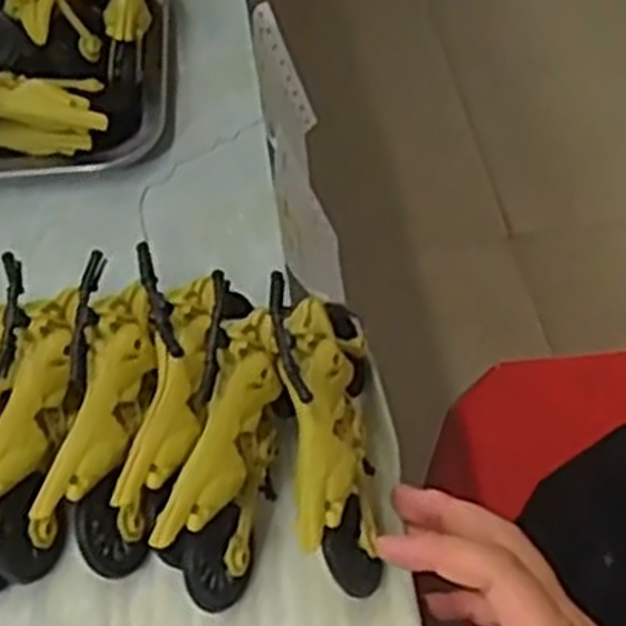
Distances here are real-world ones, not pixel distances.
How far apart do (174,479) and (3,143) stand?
216mm

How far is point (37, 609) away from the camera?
396 millimetres

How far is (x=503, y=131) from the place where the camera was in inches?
63.12

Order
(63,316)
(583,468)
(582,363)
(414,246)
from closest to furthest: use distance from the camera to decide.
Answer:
(63,316) < (583,468) < (582,363) < (414,246)

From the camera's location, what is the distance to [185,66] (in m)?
0.580

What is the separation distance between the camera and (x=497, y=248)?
5.027ft

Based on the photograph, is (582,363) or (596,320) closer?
(582,363)

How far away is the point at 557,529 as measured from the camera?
0.704m

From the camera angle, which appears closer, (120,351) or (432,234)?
(120,351)

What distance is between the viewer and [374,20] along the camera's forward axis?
5.802 ft

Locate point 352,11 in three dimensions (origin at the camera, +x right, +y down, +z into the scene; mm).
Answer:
(70, -530, 1824)

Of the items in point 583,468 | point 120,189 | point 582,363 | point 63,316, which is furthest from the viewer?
point 582,363

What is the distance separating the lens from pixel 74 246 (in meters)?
0.518

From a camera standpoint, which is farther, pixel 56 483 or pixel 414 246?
pixel 414 246

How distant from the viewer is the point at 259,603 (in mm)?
394

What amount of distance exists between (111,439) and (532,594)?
0.158 metres

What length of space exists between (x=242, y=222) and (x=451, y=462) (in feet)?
1.186

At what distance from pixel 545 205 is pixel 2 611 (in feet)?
4.250

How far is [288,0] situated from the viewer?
1.818 meters

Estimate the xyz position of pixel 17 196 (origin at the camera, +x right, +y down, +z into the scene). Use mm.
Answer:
(-145, -58, 520)

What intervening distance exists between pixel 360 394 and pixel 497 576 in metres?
0.115

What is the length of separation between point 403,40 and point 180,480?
1.476 m

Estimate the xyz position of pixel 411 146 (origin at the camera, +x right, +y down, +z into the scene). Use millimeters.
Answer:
(149, -252, 1579)
